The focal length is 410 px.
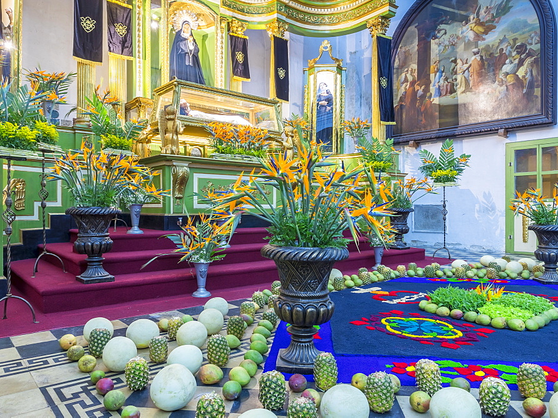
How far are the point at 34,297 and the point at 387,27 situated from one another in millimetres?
10566

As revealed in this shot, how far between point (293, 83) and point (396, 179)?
17.1ft

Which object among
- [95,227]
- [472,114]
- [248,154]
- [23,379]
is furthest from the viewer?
[472,114]

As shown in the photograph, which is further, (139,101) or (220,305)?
(139,101)

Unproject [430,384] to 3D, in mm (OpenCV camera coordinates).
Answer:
(690, 801, 1867)

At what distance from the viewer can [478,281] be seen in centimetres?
494

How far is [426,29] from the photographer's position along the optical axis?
10473 millimetres

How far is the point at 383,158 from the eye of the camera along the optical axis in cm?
683

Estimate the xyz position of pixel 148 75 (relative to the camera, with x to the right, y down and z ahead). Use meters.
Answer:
(-2.79, -2.85, 8.56)

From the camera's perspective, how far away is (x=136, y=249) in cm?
466

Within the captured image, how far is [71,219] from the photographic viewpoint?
18.0 feet

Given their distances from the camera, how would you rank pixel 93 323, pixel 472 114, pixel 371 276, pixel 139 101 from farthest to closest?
pixel 472 114, pixel 139 101, pixel 371 276, pixel 93 323

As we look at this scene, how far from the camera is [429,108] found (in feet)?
34.0

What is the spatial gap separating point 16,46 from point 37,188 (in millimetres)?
3300

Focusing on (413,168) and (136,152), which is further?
(413,168)

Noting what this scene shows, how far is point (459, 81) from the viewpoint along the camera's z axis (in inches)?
387

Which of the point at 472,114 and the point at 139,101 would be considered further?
the point at 472,114

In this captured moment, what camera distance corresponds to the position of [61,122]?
786cm

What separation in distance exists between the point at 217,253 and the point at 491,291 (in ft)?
9.35

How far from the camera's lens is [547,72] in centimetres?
820

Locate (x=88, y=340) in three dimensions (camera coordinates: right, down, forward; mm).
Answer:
(-1173, 808, 2463)

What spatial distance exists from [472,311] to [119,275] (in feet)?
10.6

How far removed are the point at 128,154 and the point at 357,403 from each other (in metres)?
4.73
